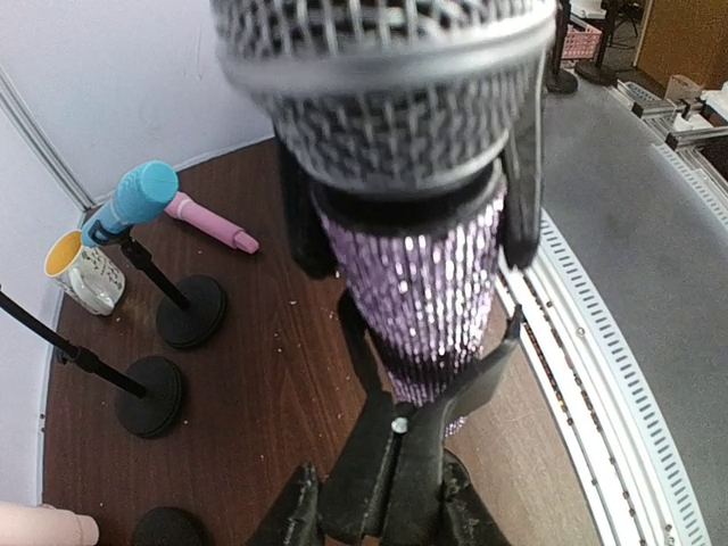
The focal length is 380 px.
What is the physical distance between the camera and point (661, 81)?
1.99m

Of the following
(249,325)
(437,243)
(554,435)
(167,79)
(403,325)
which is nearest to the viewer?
(437,243)

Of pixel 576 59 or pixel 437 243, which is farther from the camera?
pixel 576 59

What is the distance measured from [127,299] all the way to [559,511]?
651 millimetres

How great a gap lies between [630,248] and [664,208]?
0.430ft

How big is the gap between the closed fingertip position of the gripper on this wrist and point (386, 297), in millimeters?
51

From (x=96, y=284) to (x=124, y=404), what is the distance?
0.19m

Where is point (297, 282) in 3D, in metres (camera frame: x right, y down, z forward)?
(-0.102, -0.003, 0.501)

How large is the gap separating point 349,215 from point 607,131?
0.76 m

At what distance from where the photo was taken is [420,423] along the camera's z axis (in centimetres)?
9.2

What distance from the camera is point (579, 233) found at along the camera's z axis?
0.49 meters

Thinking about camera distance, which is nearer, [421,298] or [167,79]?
[421,298]

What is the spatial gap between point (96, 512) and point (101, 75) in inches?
28.74

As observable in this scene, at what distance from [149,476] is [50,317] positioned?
15.66 inches

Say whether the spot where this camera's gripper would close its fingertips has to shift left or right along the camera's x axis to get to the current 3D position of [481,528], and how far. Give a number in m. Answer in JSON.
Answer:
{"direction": "right", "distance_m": 0.020}

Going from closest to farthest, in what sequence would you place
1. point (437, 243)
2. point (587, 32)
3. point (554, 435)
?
point (437, 243), point (554, 435), point (587, 32)

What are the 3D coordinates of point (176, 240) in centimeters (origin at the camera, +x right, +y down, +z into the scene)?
(-32.8, -7.3, 57.7)

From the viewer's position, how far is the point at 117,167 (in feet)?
2.28

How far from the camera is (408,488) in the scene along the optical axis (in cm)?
7.9

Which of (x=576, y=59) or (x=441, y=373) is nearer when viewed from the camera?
(x=441, y=373)

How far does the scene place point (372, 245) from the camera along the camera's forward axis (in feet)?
0.24

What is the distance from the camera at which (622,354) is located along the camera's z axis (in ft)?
1.27

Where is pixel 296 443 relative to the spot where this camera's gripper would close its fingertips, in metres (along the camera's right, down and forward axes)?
(-0.086, 0.119, 0.294)

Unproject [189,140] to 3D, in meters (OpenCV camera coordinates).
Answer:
(-0.393, -0.306, 0.710)

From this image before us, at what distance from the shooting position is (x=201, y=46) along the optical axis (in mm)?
557

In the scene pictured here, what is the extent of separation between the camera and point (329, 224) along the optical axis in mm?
76

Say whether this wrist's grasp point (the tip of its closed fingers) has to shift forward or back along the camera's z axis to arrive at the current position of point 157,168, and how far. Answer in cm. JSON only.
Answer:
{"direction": "forward", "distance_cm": 15.8}
